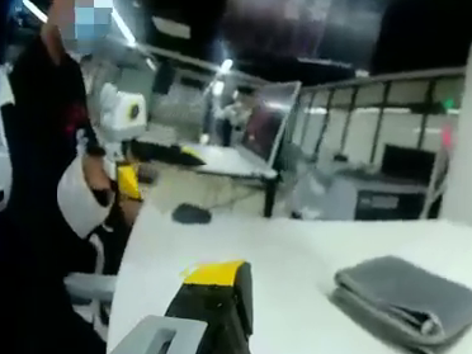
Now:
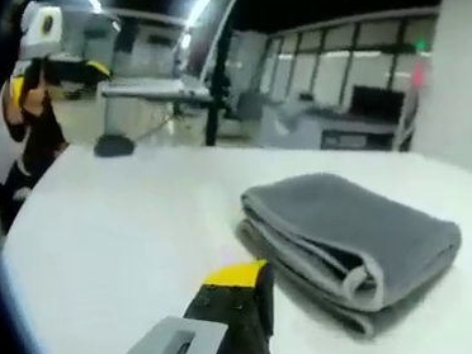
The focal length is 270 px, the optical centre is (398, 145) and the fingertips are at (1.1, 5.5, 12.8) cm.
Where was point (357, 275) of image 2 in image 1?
[428, 325]
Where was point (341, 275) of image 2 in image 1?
[417, 325]
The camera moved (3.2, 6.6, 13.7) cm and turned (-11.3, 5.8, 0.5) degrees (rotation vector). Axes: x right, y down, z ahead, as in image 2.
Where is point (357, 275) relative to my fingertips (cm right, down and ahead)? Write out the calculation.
In image 1: (428, 325)
Lens distortion: too large to triangulate
Depth by eye ≈ 14.8 cm
Right of the camera ≈ -2.5 cm
Down from the camera ≈ 7.9 cm
From the fingertips = (right, down, depth) - fingertips = (-2.5, 7.9, 14.8) - (1.1, 5.5, 12.8) = (-3.6, 2.4, 2.0) cm
If I closed now, would that point be between the fingertips? no
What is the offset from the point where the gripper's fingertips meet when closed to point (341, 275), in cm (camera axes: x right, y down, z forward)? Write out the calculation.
In image 1: (417, 325)
Lens distortion: too large to triangulate
Depth by eye ≈ 17.2 cm
Right of the camera ≈ -4.0 cm
Down from the camera ≈ 9.2 cm
From the fingertips = (right, down, depth) - fingertips = (-4.0, 9.2, 17.2) - (1.1, 5.5, 12.8) = (-5.1, 3.7, 4.4) cm
If I closed now, would that point be between the fingertips? no
